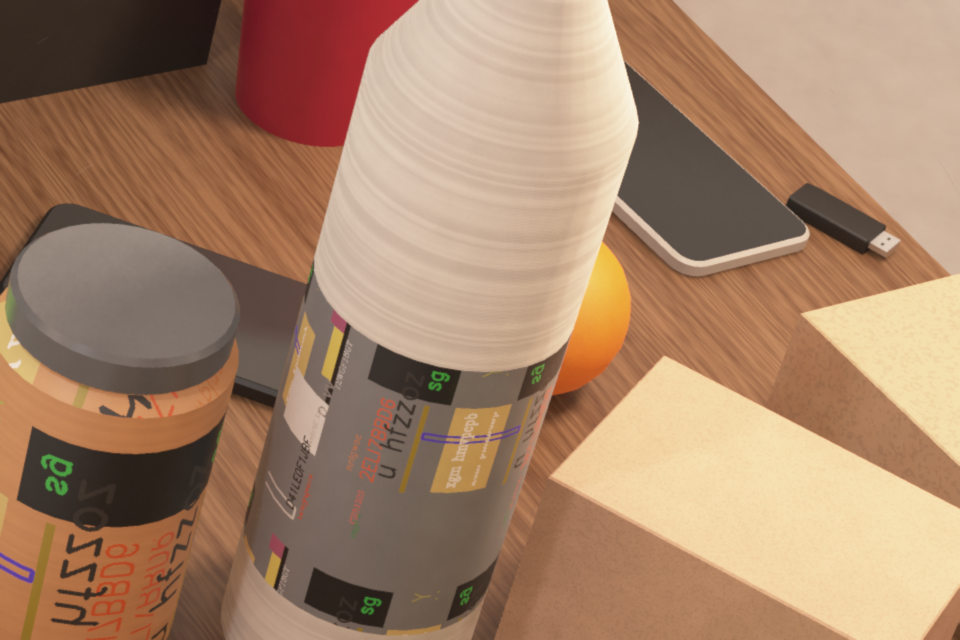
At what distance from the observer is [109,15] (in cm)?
139.3

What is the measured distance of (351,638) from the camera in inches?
44.03

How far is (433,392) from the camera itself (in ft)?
3.465

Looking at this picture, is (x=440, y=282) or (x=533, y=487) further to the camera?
(x=533, y=487)

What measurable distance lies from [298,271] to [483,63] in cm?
35.2

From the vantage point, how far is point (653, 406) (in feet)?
3.848

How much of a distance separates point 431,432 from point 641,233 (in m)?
0.370

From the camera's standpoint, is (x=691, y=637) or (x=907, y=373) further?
(x=907, y=373)

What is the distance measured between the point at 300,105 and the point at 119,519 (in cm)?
36.6

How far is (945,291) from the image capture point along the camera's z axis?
133.9cm

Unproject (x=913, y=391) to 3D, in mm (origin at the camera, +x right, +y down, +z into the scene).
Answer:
(167, 28, 1277)

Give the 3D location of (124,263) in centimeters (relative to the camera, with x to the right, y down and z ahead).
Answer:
(-11.5, -1.8, 107.7)

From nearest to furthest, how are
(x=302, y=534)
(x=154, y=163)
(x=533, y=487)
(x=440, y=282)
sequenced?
(x=440, y=282) < (x=302, y=534) < (x=533, y=487) < (x=154, y=163)

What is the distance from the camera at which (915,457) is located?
4.151ft

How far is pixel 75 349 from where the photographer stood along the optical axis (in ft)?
3.405

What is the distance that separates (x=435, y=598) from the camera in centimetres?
111.4

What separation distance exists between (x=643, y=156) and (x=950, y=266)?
161.8cm
